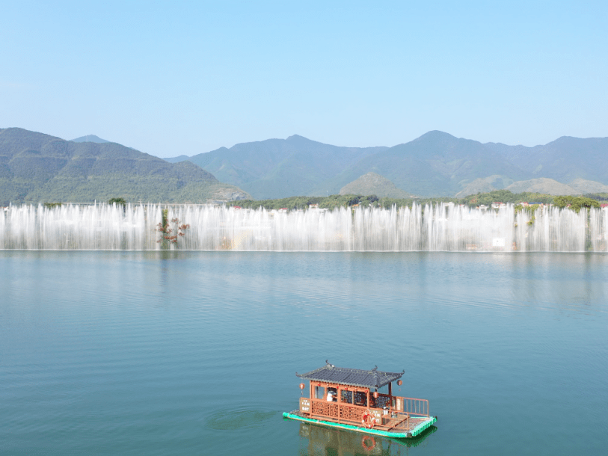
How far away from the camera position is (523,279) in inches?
1985

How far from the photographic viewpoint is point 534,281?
160ft

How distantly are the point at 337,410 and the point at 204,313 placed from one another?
59.4 ft

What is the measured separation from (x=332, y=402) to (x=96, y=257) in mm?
63502

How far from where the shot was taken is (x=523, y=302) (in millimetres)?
38220

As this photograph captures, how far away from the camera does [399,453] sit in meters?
16.5

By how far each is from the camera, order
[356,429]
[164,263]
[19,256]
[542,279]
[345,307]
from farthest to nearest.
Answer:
[19,256]
[164,263]
[542,279]
[345,307]
[356,429]

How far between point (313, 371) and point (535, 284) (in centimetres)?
3369

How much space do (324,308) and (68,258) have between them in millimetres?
49149

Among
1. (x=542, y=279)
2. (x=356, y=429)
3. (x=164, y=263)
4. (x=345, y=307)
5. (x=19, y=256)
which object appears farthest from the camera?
(x=19, y=256)

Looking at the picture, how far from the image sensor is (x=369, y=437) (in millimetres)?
17275

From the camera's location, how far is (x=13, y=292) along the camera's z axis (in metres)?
43.6

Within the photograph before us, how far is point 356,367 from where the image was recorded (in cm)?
2307

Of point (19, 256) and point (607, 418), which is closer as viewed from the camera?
point (607, 418)

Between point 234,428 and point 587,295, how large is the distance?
106 ft

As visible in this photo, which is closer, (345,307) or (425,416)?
(425,416)

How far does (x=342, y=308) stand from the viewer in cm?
3614

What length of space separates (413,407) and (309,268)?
41629mm

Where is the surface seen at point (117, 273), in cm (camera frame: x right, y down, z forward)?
(-1731, 422, 5607)

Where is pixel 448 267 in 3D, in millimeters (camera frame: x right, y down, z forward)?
(14858, 4124, 59926)

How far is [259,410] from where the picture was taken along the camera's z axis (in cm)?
1908

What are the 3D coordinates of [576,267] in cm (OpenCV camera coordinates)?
(2818, 414, 5937)

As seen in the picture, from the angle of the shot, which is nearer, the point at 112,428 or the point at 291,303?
the point at 112,428
